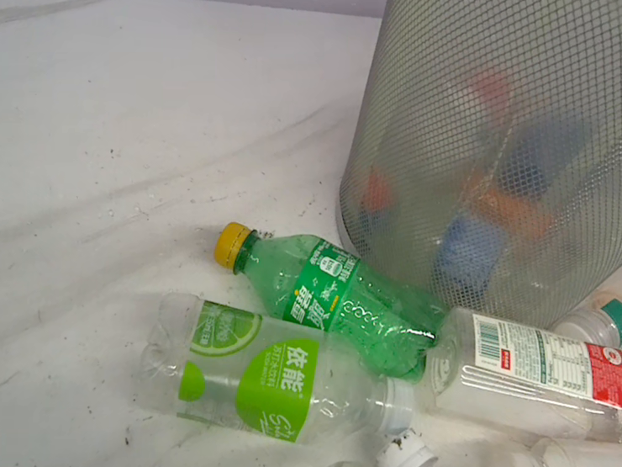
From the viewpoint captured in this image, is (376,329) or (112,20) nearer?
(376,329)

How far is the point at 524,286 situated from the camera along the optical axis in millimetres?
353

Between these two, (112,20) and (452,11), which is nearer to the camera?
(452,11)

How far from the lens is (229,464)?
0.338m

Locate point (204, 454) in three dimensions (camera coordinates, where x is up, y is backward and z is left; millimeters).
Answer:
(-124, -339, 63)

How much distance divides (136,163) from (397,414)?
278mm

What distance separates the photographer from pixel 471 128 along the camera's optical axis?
305 millimetres

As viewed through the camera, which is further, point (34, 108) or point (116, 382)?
point (34, 108)

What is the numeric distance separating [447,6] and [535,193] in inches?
4.03

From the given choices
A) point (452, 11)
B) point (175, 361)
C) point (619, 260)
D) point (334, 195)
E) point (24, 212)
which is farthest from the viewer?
point (334, 195)

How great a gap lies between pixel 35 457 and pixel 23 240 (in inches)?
5.73

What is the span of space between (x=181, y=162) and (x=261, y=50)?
181 millimetres

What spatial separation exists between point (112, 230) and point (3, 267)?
0.072m

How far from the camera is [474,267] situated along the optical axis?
0.357m

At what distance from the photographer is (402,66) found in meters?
0.333

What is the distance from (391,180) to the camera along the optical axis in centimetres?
37.8

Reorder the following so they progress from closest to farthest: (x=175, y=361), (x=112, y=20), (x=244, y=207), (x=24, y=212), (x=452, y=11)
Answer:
(x=452, y=11) → (x=175, y=361) → (x=24, y=212) → (x=244, y=207) → (x=112, y=20)

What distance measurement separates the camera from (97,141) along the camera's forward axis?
47.2 centimetres

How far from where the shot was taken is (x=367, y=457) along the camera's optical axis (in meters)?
0.359

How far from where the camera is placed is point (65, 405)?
0.341 meters

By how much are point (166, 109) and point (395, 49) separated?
249mm

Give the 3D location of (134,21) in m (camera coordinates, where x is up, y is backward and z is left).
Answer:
(0.195, -0.580, 0.173)

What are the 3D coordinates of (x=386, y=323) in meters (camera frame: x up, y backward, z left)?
(-0.054, -0.359, -0.049)
